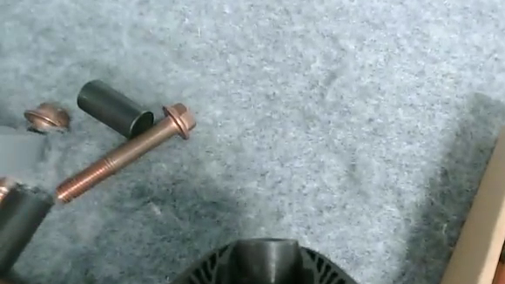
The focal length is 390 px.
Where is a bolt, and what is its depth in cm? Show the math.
Pixel: (178, 122)
Edges: (59, 185), (191, 114)
Size in pixels = sqrt((191 - 59)^2 + (185 - 114)^2) = 150 px
Actual size: about 6.9 cm
Depth = focal length * actual size / size in pixels = 390 * 6.9 / 150 = 17.9 cm
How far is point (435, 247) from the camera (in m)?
0.202
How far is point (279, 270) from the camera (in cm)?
11.2
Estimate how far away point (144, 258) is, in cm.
17.8
